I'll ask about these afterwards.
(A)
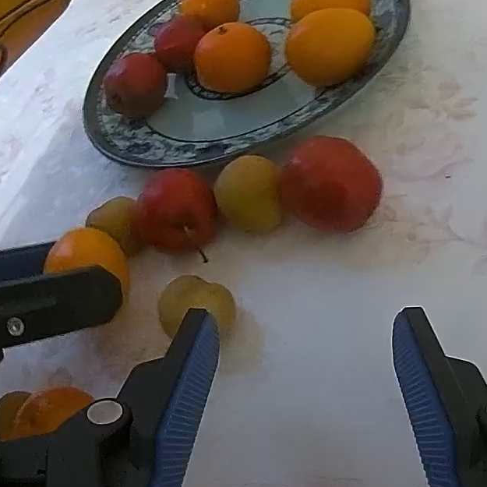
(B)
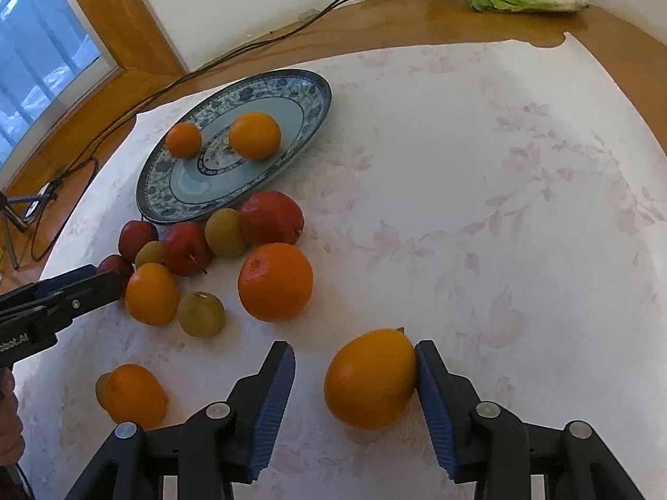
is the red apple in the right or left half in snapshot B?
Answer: left
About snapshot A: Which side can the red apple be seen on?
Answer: right
